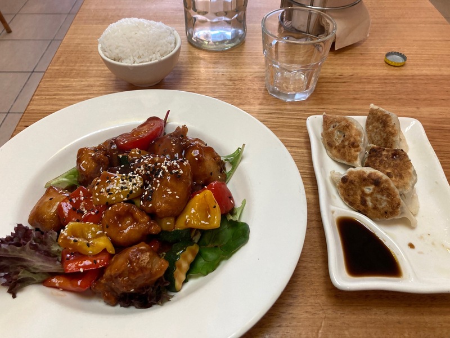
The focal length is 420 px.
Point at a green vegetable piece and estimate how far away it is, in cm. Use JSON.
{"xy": [219, 245], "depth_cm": 34.8}
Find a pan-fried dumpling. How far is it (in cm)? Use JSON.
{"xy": [371, 194], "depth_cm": 36.9}
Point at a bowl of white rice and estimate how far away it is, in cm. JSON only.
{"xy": [139, 50], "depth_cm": 46.9}
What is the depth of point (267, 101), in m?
0.501
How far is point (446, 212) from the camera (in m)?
0.372
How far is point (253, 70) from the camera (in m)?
0.545
